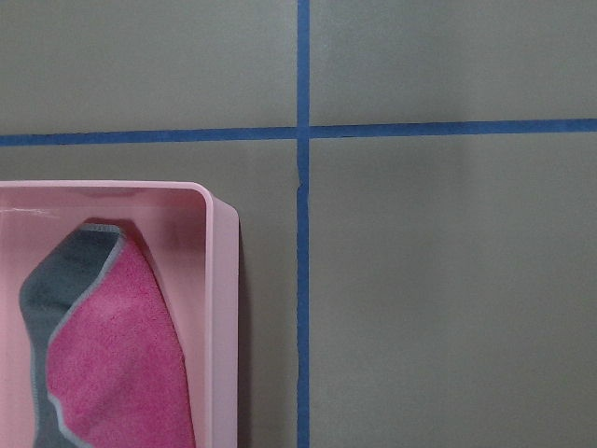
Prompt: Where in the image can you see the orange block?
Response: orange block not visible

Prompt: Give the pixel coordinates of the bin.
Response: (219, 309)

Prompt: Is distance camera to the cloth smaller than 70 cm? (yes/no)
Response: yes

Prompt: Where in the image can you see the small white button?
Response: small white button not found

